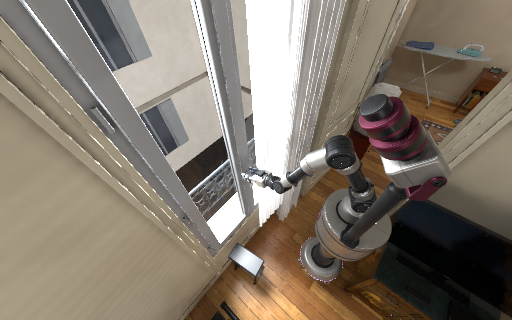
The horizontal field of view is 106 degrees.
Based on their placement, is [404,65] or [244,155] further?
[404,65]

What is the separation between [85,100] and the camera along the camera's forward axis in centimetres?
46.8

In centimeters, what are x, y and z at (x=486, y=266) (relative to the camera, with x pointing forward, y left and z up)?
(100.4, -119.9, -55.4)

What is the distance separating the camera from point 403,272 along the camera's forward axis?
1323 millimetres

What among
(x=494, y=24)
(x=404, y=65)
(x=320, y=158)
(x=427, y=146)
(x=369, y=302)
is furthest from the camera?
(x=404, y=65)

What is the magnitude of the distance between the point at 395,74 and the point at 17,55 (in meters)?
5.082

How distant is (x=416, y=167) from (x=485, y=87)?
4.157 m

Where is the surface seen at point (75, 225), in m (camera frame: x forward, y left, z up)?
(0.606, 0.567, -0.206)

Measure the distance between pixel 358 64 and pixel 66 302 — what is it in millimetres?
2016

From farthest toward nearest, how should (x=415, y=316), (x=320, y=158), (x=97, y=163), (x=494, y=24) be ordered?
(x=494, y=24)
(x=415, y=316)
(x=320, y=158)
(x=97, y=163)

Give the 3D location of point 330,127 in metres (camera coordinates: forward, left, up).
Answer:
(1.736, -0.670, 0.292)

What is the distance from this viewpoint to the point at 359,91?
1.764 m

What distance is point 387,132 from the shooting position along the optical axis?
398 mm

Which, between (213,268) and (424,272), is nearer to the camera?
(424,272)

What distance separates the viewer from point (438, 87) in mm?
3612

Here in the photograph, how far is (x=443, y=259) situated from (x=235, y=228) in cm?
137.4

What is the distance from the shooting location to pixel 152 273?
105.5cm

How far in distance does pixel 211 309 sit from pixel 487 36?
204.01 inches

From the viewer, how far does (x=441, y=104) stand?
3584 mm

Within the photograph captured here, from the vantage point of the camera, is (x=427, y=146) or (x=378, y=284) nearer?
(x=427, y=146)

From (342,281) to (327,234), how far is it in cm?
123.8

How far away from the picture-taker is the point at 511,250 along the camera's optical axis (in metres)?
0.873

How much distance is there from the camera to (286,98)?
3.179 ft
